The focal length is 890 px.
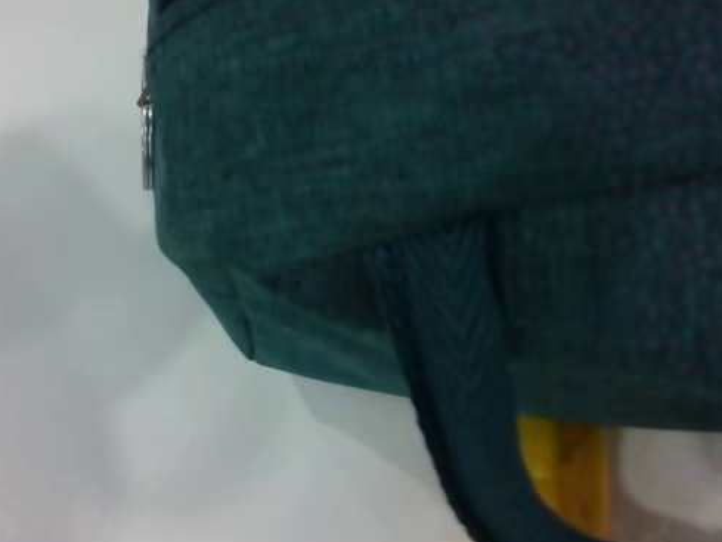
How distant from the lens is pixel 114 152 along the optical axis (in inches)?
14.61

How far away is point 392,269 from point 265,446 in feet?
0.610

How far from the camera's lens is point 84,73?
38.9cm

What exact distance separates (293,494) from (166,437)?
54 millimetres

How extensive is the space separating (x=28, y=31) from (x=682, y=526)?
1.100 feet

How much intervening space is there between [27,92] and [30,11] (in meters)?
0.043

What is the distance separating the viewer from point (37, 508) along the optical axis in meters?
0.325

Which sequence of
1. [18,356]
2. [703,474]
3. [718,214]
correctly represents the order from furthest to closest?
1. [18,356]
2. [703,474]
3. [718,214]

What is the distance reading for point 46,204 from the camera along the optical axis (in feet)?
1.215

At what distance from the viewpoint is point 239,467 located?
0.309 meters

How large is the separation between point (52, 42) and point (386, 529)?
0.855 feet

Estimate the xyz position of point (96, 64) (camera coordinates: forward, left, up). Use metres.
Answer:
(0.389, 0.115, 0.090)

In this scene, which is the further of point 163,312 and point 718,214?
point 163,312

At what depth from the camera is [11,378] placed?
346 millimetres

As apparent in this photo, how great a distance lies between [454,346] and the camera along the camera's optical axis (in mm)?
135

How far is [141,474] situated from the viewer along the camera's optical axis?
32.0 centimetres

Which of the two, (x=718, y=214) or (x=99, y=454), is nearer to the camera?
(x=718, y=214)

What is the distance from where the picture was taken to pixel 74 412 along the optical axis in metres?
0.334

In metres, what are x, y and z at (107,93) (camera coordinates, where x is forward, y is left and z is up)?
(0.382, 0.108, 0.076)

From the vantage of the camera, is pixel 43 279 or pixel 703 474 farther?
pixel 43 279

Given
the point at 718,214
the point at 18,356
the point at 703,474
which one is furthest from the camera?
the point at 18,356

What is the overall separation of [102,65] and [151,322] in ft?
0.405

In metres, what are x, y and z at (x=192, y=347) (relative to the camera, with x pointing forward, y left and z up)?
(0.330, 0.062, -0.028)
